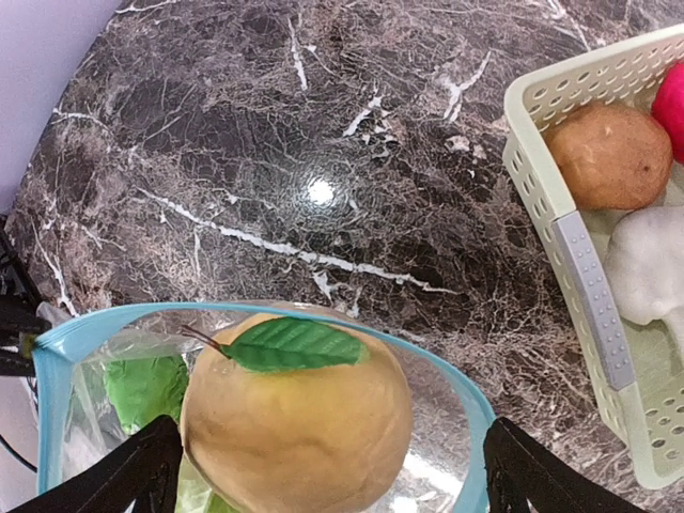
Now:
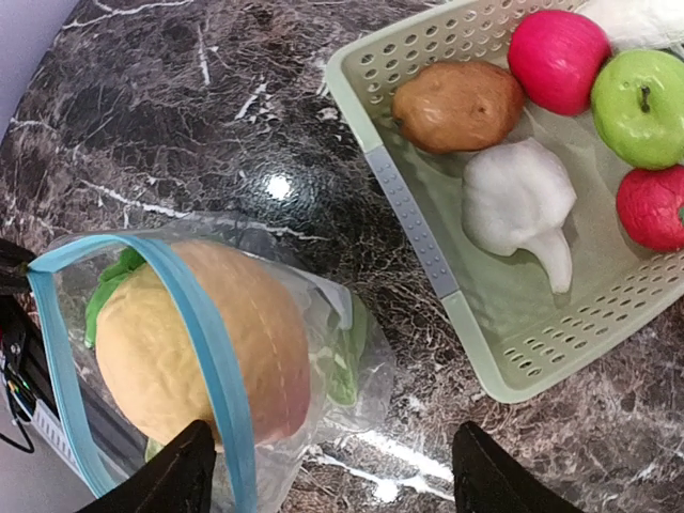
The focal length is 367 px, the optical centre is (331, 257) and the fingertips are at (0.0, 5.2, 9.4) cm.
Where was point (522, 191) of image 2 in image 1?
[670, 261]
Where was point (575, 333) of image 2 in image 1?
out of view
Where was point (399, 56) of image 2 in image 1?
[566, 92]
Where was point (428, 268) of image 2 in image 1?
[612, 357]
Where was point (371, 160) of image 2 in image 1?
[563, 227]
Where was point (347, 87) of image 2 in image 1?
[534, 130]
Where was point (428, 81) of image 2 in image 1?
[596, 128]
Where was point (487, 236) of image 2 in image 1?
[630, 304]
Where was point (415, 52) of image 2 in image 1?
[579, 90]
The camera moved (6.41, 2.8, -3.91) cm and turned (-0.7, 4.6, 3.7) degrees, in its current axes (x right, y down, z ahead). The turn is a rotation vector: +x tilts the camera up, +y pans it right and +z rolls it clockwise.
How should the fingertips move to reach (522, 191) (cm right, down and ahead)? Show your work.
Same point in image 1: (670, 261)
Lens distortion: too large to triangulate
Depth by eye ~ 19.9 cm
Right of the camera ~ 11.5 cm
Down from the camera ~ -4.0 cm
From the fingertips = (right, down, depth) - fingertips = (11.5, -4.0, 19.9) - (0.0, 5.2, 9.4) = (11.5, -9.2, 10.5) cm
Between the fingers? no
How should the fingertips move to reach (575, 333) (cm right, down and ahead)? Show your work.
Same point in image 1: out of view, so can't triangulate
Depth by eye ~ 17.5 cm
Right of the camera ~ 13.9 cm
Down from the camera ~ 4.4 cm
From the fingertips = (right, down, depth) - fingertips = (13.9, 4.4, 17.5) - (0.0, 5.2, 9.4) = (13.9, -0.8, 8.1) cm
Between the fingers? no
